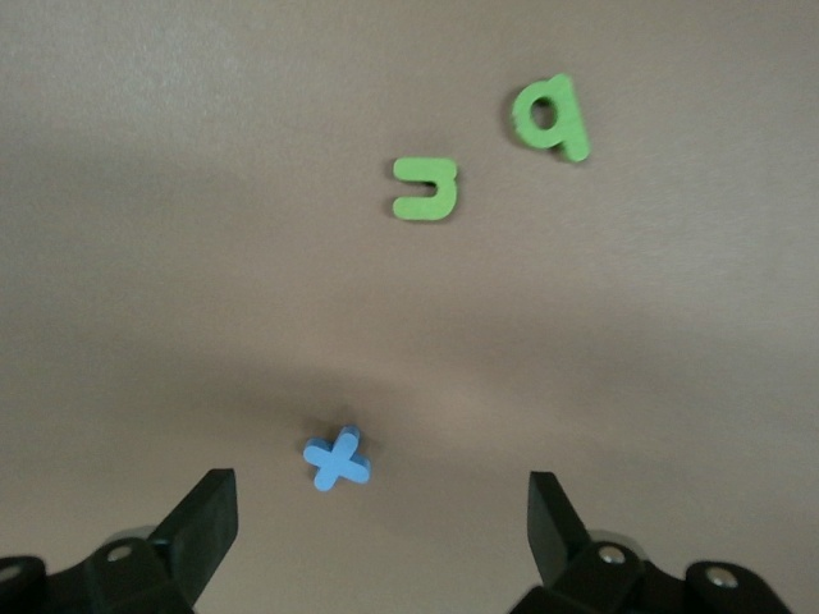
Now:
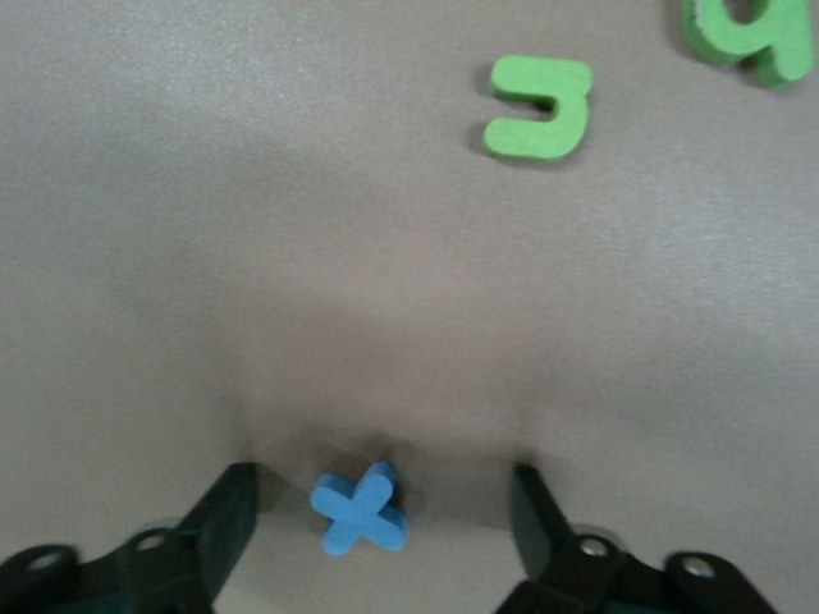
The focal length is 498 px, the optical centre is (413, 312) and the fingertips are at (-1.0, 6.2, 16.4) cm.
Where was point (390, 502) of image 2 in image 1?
[357, 451]
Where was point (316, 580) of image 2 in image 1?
[312, 510]
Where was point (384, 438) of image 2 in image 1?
[349, 409]
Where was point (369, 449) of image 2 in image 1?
[339, 417]
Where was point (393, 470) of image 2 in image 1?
[358, 430]
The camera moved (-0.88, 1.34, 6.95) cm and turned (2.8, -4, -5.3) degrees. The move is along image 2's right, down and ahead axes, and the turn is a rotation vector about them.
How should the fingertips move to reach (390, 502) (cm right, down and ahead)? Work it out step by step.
In image 1: (357, 451)
Lens distortion: small
Corrected for the turn = (357, 451) rotated by (-2.8, 4, 5.3) degrees = (378, 472)
Parallax in y = 472 - 502 = -30 px
Pixels from centre = 472 - 312 = 160 px
Depth = (focal length * move down - pixels from centre * move ahead) / parallax = (498 * 1.34 - 160 * 6.95) / (-30) = (667.32 - 1112) / (-30) = -444.68 / (-30) = 14.8 cm
Right of the camera = (x - centre x) * depth / focal length = (390 - 413) * 14.8 / 498 = -0.7 cm
Down from the camera = (y - centre y) * depth / focal length = (502 - 312) * 14.8 / 498 = 5.6 cm
From the fingertips = (right, down, depth) - fingertips = (-0.7, 5.6, 14.8) - (-1.0, 6.2, 16.4) = (0.3, -0.6, -1.6) cm
Would the fingertips close on that exact spot? yes
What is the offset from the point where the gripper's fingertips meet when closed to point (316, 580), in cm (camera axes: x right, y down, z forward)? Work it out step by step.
In image 1: (312, 510)
Lens distortion: small
Corrected for the turn = (312, 510) rotated by (-2.8, 4, 5.3) degrees = (327, 527)
Parallax in y = 527 - 580 = -53 px
Pixels from centre = 527 - 312 = 215 px
Depth = (focal length * move down - pixels from centre * move ahead) / parallax = (498 * 1.34 - 215 * 6.95) / (-53) = (667.32 - 1494.25) / (-53) = -826.93 / (-53) = 15.6 cm
Right of the camera = (x - centre x) * depth / focal length = (316 - 413) * 15.6 / 498 = -3.0 cm
Down from the camera = (y - centre y) * depth / focal length = (580 - 312) * 15.6 / 498 = 8.4 cm
From the fingertips = (right, down, depth) - fingertips = (-3.0, 8.4, 15.6) - (-1.0, 6.2, 16.4) = (-2.0, 2.2, -0.8) cm
Would the fingertips close on that exact spot? no
